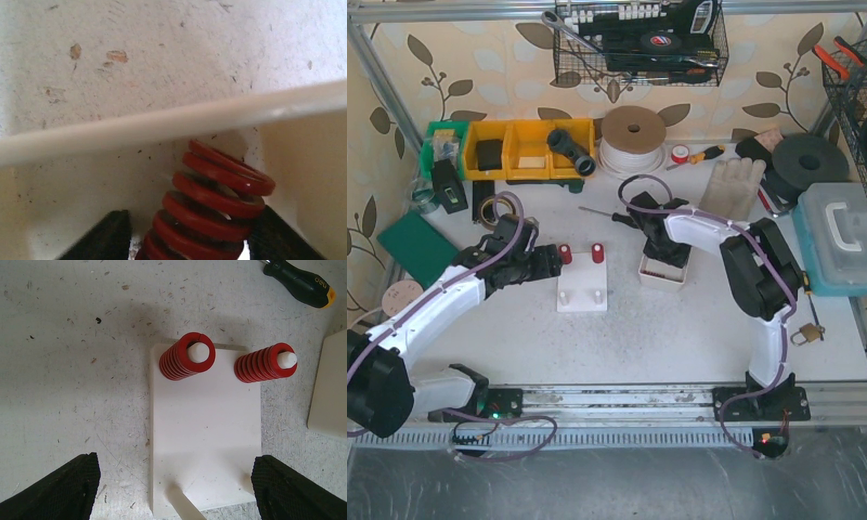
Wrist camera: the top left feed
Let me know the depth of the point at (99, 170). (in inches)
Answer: 3.8 in.
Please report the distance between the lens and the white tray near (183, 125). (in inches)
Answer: 3.8 in.
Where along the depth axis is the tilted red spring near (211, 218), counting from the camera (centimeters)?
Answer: 7.9 cm.
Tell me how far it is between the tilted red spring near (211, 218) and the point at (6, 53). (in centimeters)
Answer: 8.6 cm.
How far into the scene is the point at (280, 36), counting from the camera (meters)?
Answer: 0.097 m.
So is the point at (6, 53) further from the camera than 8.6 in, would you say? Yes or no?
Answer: No.
